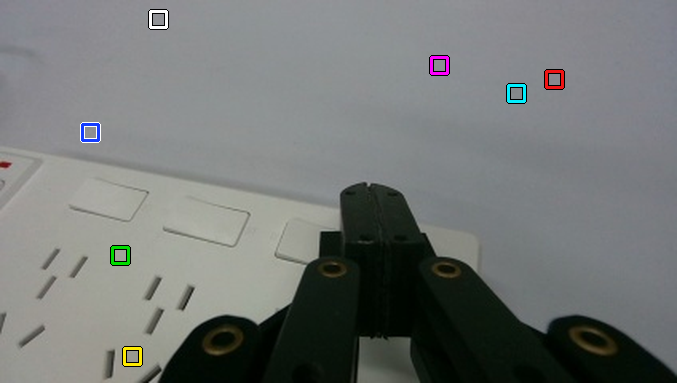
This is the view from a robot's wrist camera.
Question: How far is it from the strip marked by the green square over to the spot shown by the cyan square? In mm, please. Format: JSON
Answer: {"value_mm": 187}

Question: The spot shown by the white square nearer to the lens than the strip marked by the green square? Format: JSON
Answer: {"value": false}

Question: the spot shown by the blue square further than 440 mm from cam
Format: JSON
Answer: {"value": false}

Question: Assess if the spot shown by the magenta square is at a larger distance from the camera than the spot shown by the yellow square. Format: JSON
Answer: {"value": true}

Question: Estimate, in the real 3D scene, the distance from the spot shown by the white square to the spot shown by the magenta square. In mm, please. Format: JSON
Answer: {"value_mm": 204}

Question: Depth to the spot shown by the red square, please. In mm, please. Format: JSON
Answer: {"value_mm": 175}

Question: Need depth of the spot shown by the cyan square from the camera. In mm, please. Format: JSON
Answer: {"value_mm": 172}

